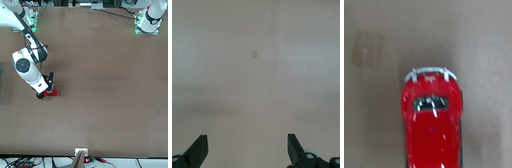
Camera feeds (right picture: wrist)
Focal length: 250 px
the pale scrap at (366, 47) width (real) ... 23 mm
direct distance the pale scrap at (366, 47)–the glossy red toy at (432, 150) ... 95 mm
